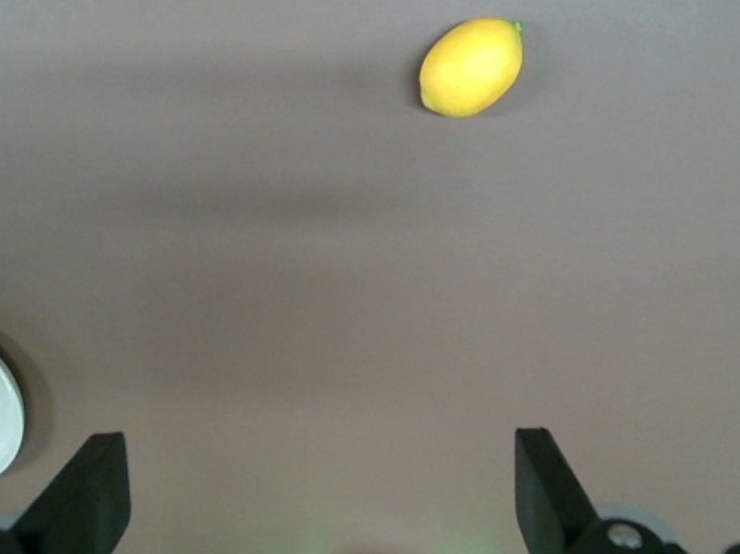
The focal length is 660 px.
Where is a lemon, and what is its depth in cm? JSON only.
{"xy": [473, 62], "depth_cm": 47.0}
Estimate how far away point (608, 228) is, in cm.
55.0
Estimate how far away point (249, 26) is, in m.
0.529
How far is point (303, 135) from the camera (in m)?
0.550
